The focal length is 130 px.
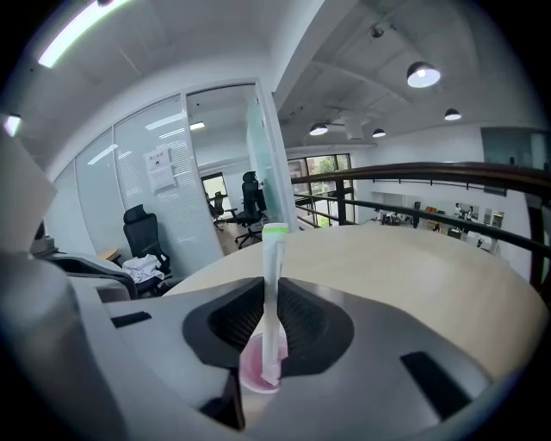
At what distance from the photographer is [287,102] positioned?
296.7 cm

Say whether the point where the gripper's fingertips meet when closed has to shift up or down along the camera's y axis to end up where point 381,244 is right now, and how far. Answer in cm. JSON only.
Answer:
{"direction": "down", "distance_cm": 3.6}

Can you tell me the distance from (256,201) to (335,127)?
3.541 meters

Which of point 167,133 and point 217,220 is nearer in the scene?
point 167,133

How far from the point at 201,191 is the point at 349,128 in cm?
426.8

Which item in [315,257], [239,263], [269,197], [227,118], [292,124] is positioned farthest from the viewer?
[292,124]

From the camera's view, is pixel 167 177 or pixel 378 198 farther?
pixel 378 198

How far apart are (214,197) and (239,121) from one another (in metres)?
2.681

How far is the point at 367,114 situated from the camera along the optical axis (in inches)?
140.87

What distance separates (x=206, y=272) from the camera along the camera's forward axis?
42.7 centimetres

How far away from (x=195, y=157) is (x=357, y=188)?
661.4 cm

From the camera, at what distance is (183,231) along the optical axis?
4.600 feet

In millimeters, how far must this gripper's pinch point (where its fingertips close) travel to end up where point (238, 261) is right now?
405

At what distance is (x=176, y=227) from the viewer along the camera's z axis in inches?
53.86

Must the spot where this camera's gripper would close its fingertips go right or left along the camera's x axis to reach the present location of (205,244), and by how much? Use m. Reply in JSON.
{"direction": "left", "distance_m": 0.871}

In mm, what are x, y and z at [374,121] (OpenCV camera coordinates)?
(4088, -3982, 3804)

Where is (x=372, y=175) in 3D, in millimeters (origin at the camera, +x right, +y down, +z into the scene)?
(583, -257, 655)

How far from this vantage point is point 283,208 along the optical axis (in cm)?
166.6

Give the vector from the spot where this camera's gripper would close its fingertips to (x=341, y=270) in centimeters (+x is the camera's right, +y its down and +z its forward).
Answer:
(18.9, 9.2, 21.4)

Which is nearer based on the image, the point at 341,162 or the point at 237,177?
the point at 237,177

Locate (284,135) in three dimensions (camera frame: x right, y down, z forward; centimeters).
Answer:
(31.1, -271.2, 386.0)

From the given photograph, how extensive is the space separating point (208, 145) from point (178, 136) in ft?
9.717

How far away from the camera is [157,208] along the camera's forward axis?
125.2cm

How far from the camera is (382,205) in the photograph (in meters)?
0.678

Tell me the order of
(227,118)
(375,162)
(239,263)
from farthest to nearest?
(375,162) > (227,118) > (239,263)

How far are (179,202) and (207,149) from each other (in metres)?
3.201

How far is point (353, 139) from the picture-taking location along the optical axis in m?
3.287
